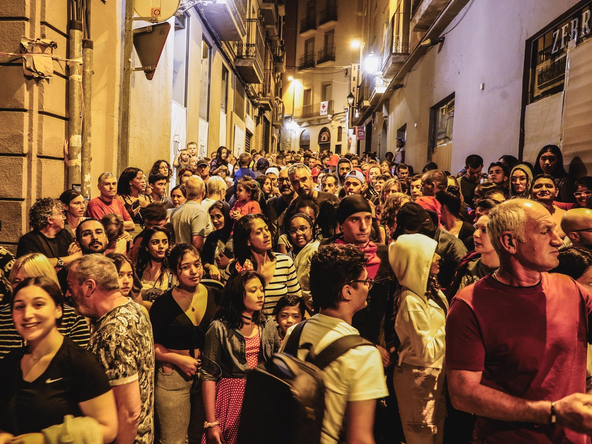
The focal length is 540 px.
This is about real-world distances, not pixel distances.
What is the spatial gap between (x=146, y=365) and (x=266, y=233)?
1.76m

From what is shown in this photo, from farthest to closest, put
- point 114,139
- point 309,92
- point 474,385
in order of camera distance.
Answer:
point 309,92, point 114,139, point 474,385

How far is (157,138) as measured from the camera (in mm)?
10191

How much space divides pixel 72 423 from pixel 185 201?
4.68 metres

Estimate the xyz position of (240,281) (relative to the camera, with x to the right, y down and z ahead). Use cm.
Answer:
(-38, 40, 366)

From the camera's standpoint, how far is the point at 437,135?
51.6ft

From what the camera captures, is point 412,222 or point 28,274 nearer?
point 28,274

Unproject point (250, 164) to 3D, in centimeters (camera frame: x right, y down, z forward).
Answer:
(-102, -129, 1206)

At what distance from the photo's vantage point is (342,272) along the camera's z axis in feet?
8.31

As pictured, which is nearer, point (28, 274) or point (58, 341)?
point (58, 341)

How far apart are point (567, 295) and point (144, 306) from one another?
3.06 meters

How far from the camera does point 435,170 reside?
7.05m

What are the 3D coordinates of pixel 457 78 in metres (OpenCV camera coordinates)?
(3.82, -3.39, 12.81)

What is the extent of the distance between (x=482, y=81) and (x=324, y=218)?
7029mm

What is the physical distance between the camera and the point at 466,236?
520 centimetres

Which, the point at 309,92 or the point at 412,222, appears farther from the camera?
the point at 309,92

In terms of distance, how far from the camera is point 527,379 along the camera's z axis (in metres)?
2.20

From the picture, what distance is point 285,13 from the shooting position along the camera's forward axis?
44179 millimetres

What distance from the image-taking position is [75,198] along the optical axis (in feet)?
18.1

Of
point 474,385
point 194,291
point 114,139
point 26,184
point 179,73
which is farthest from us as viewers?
point 179,73

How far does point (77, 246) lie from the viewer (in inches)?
183

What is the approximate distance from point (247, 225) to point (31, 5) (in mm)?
3731

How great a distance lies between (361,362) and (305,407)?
13.1 inches
